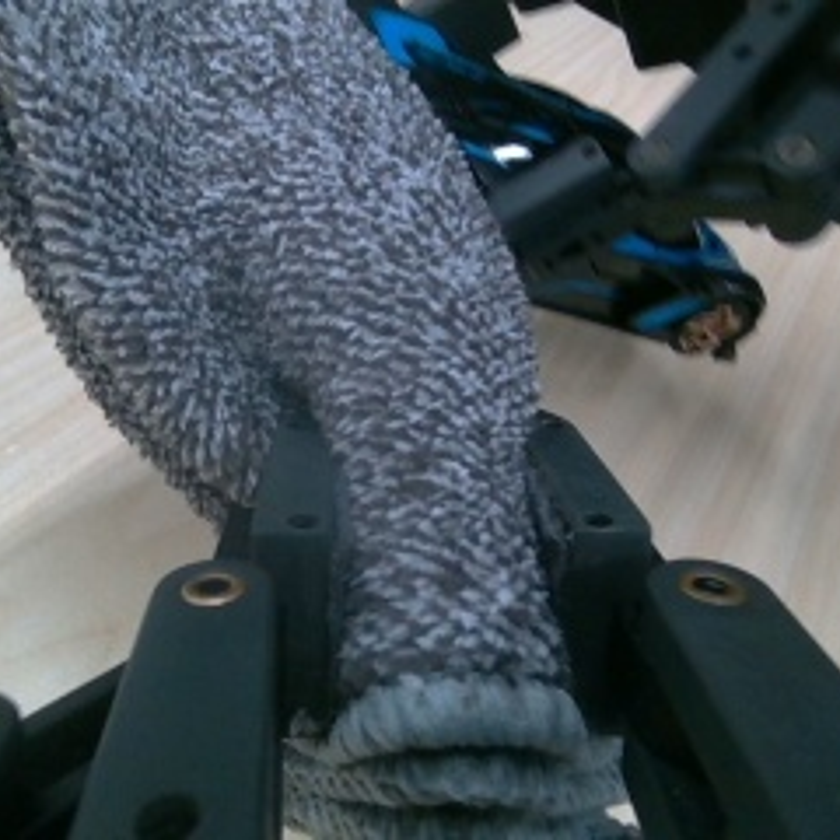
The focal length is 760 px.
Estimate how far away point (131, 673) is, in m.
0.061
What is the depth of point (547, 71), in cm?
38.0
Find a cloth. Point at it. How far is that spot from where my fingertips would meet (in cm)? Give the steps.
Where the fingertips would meet: pixel (411, 471), depth ≈ 11.4 cm
Cloth: pixel (204, 155), depth ≈ 11.2 cm
Forward = object depth - fingertip depth = 11.2 - 11.4 = -0.2 cm
Right of the fingertips ≈ -3.1 cm
Down from the fingertips ≈ -4.7 cm
Total distance = √(forward² + right² + down²) = √((-0.2)² + (-3.1)² + (-4.7)²) = 5.6 cm
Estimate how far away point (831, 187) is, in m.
0.126
